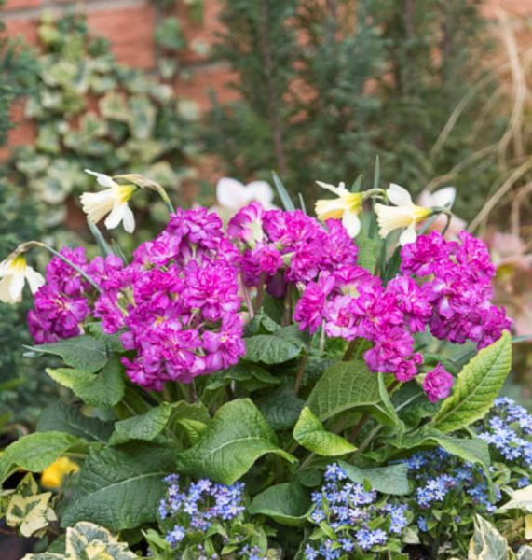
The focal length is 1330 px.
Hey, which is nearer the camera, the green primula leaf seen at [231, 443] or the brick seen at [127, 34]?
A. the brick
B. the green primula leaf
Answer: B. the green primula leaf
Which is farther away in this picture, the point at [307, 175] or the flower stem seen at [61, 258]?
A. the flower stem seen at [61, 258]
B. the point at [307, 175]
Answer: B. the point at [307, 175]
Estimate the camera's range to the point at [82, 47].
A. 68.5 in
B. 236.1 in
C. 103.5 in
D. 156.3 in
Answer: A. 68.5 in
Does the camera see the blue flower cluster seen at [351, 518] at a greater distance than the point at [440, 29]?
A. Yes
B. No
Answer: B. No
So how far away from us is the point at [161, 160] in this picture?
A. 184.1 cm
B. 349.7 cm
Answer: A. 184.1 cm
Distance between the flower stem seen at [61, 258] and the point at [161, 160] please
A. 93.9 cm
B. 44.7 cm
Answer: A. 93.9 cm
